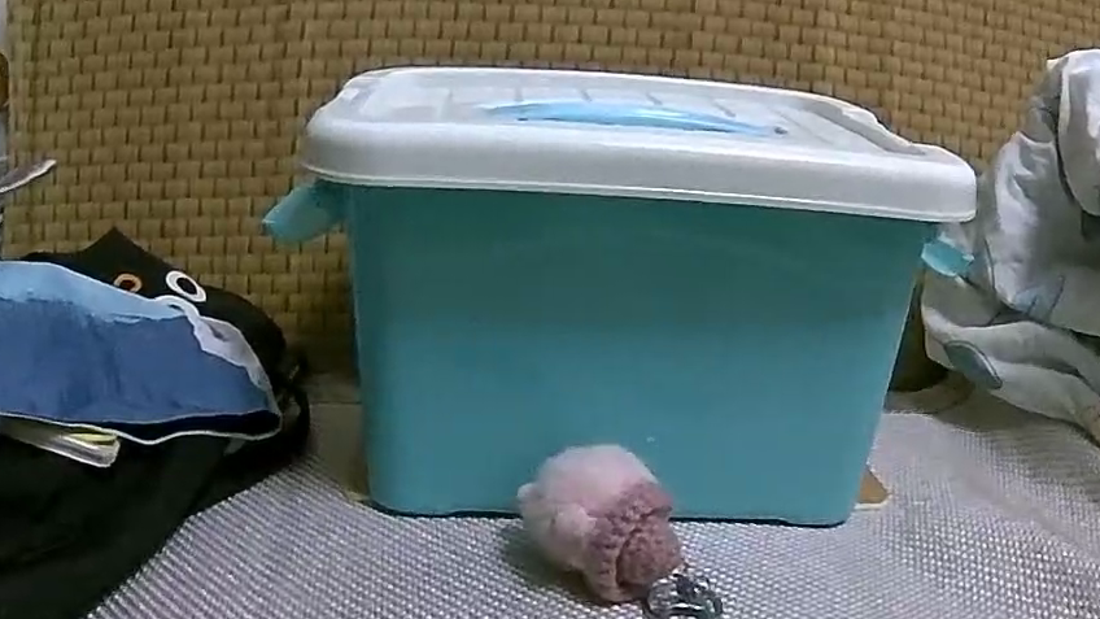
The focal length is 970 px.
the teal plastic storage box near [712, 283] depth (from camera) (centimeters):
35.4
